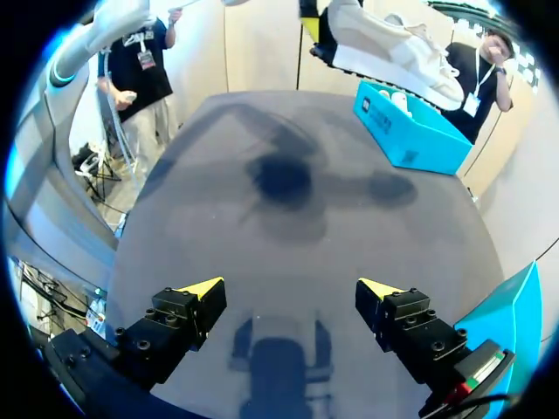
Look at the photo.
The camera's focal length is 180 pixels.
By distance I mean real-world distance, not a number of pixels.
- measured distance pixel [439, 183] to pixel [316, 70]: 144 cm.
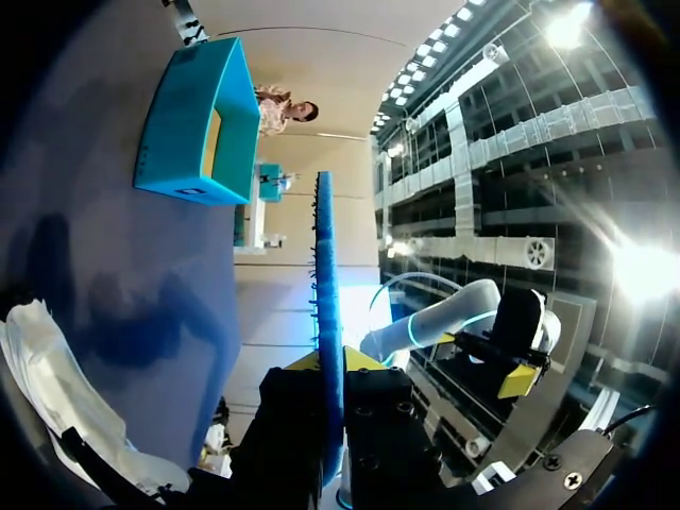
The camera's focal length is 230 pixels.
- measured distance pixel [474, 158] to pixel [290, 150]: 342 cm.
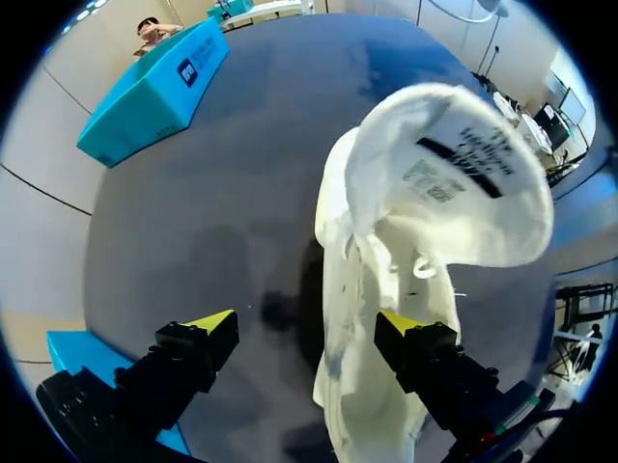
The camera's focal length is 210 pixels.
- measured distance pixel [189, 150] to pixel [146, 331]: 28 cm.
